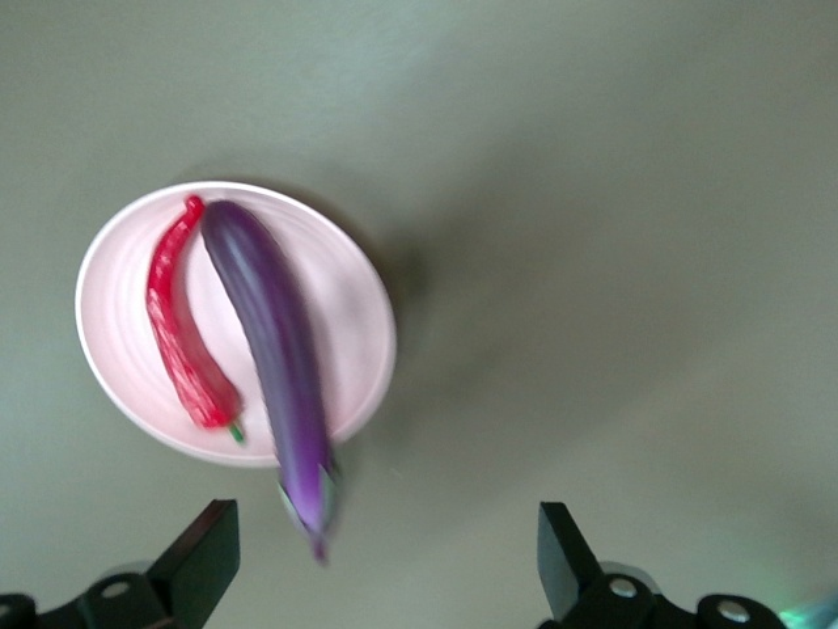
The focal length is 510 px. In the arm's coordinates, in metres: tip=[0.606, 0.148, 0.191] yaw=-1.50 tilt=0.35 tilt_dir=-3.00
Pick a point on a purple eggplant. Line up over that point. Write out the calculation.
Purple eggplant: pixel (276, 355)
Going straight down, the gripper lands at: (398, 287)
Gap right in the image ~ -0.076 m
Gap up in the image ~ -0.025 m
Image right, in the arm's axes = (cos(yaw), sin(yaw)) = (cos(-1.50), sin(-1.50)) = (0.071, -0.997)
Image up, in the arm's axes = (-sin(yaw), cos(yaw)) = (0.997, 0.071)
Move = gap right * image right + gap up * image up = -0.076 * (0.071, -0.997) + (-0.025) * (0.997, 0.071) = (-0.030, 0.074) m
Goal = tip + move = (0.606, 0.148) + (-0.030, 0.074) = (0.576, 0.222) m
Distance to move = sqrt((-0.030)**2 + 0.074**2) = 0.080 m
Lined up before the move (within 0.02 m)? 0.080 >= 0.02, so no
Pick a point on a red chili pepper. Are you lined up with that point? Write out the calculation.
Red chili pepper: pixel (181, 329)
Going straight down, the gripper lands at: (398, 287)
Gap right in the image ~ -0.145 m
Gap up in the image ~ -0.018 m
Image right, in the arm's axes = (cos(yaw), sin(yaw)) = (cos(-1.50), sin(-1.50)) = (0.071, -0.997)
Image up, in the arm's axes = (-sin(yaw), cos(yaw)) = (0.997, 0.071)
Move = gap right * image right + gap up * image up = -0.145 * (0.071, -0.997) + (-0.018) * (0.997, 0.071) = (-0.028, 0.143) m
Goal = tip + move = (0.606, 0.148) + (-0.028, 0.143) = (0.578, 0.291) m
Distance to move = sqrt((-0.028)**2 + 0.143**2) = 0.146 m
Lined up (within 0.02 m)? 0.146 >= 0.02, so no
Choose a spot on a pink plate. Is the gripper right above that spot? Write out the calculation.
Pink plate: pixel (119, 275)
Going straight down, the gripper lands at: (398, 287)
Gap right in the image ~ -0.179 m
Gap up in the image ~ 0.019 m
Image right, in the arm's axes = (cos(yaw), sin(yaw)) = (cos(-1.50), sin(-1.50)) = (0.071, -0.997)
Image up, in the arm's axes = (-sin(yaw), cos(yaw)) = (0.997, 0.071)
Move = gap right * image right + gap up * image up = -0.179 * (0.071, -0.997) + 0.019 * (0.997, 0.071) = (0.006, 0.180) m
Goal = tip + move = (0.606, 0.148) + (0.006, 0.180) = (0.612, 0.328) m
Distance to move = sqrt(0.006**2 + 0.180**2) = 0.180 m
Lined up (within 0.02 m)? 0.180 >= 0.02, so no
